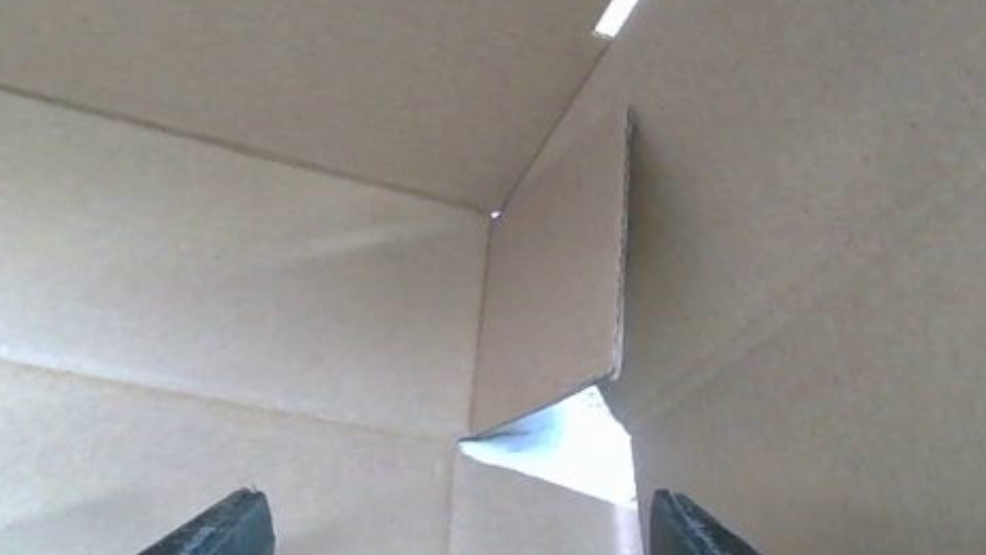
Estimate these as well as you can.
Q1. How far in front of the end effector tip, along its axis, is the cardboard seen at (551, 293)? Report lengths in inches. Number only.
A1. 2.2

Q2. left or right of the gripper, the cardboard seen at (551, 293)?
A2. right

